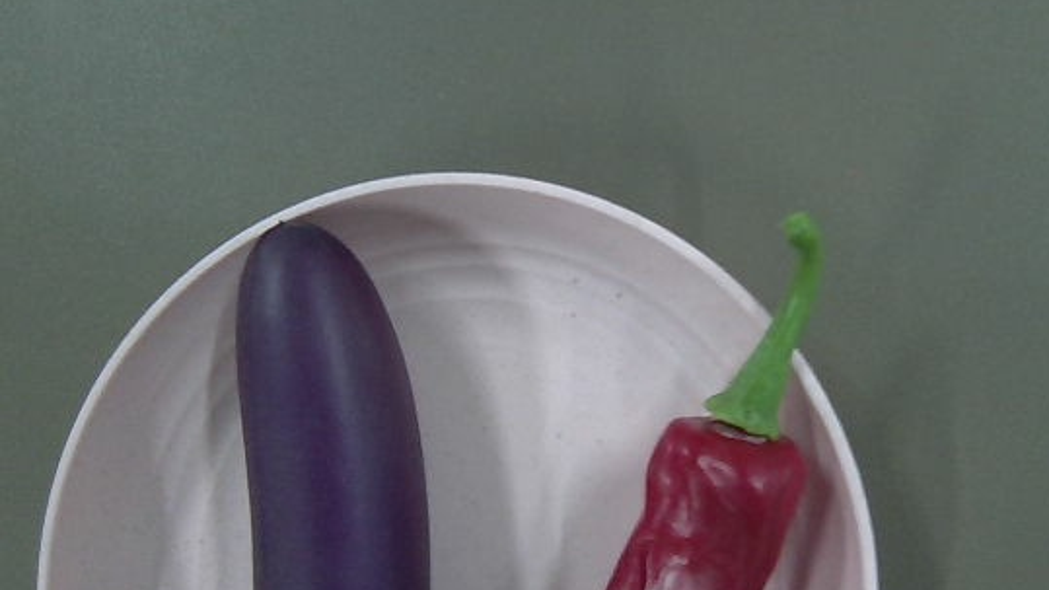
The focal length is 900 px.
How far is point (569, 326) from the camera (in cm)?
23.2
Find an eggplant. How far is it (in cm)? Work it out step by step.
Location: (331, 429)
Edges: (251, 513), (426, 509)
Size in the image = √((426 - 251)² + (513 - 509)²) = 175 px
True size ≈ 3.8 cm
Depth = focal length × true size / size in the image = 900 × 3.8 / 175 = 19.5 cm
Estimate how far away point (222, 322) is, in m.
0.222
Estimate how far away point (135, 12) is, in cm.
25.1
